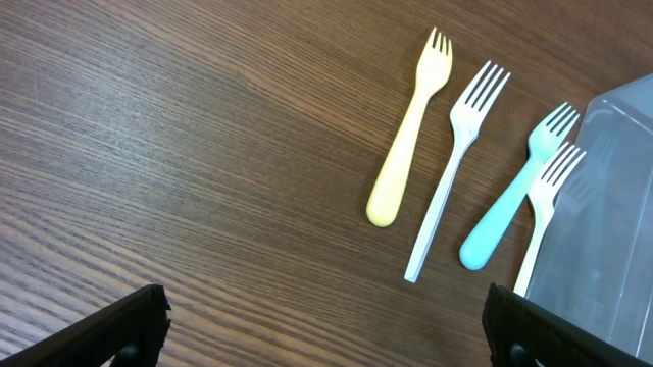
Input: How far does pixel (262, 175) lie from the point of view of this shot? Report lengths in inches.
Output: 8.4 in
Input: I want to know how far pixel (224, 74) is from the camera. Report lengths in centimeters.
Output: 21.7 cm
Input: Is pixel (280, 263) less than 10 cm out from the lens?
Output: no
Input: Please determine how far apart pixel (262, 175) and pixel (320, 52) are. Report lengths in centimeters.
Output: 9.8 cm
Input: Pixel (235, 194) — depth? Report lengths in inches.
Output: 8.2 in
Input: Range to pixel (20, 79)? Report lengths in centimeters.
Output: 18.8 cm
